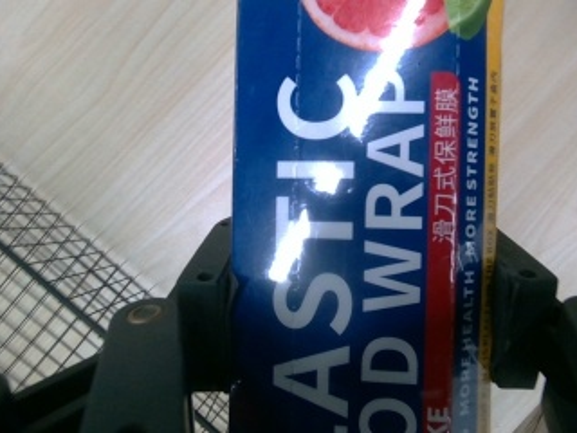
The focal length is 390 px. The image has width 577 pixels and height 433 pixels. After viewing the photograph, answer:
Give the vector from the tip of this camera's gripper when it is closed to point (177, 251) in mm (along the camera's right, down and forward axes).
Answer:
(-90, 16, 155)

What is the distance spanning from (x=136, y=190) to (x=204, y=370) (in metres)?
0.215

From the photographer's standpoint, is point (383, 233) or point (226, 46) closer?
point (383, 233)

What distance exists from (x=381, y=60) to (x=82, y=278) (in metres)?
0.263

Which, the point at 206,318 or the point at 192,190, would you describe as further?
the point at 192,190

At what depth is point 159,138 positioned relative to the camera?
26.7cm

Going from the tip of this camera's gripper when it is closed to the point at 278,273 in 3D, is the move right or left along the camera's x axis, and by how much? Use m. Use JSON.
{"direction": "left", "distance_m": 0.018}

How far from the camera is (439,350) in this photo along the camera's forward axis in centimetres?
7.3

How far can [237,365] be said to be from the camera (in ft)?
0.259

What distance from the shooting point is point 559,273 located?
0.252 metres

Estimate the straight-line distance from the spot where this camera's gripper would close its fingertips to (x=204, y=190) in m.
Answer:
0.171

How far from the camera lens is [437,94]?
0.236ft

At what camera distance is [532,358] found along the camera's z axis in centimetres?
7.2

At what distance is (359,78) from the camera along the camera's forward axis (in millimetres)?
74

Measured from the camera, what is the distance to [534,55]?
0.250 meters

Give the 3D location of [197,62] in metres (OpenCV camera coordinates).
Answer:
(-0.060, -0.102, 0.264)

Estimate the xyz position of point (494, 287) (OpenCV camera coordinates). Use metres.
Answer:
(0.040, 0.014, 0.074)

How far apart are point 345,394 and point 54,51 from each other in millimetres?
293

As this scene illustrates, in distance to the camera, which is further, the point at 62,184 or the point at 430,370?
the point at 62,184

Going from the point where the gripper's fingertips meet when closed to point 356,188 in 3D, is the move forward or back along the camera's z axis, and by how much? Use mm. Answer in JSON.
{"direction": "back", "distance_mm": 39}

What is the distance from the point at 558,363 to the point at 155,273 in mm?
245

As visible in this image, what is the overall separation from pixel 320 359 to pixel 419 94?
0.054 m

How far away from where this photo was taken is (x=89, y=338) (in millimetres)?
273

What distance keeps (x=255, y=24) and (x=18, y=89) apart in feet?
0.870

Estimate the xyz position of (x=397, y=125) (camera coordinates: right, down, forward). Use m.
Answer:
(0.021, -0.017, 0.073)
